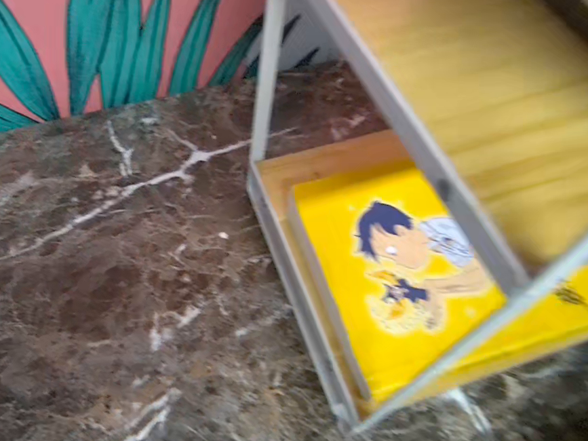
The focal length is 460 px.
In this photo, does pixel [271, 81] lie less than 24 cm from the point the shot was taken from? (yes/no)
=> no
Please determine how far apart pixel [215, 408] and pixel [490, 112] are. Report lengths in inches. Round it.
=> Estimated: 9 in.
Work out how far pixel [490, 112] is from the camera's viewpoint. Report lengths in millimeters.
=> 176 mm or so.
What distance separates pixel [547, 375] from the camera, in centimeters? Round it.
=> Maybe 35 cm.
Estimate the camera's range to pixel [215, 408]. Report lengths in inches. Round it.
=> 12 in, roughly.
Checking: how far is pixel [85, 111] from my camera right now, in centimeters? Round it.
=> Maybe 45 cm.
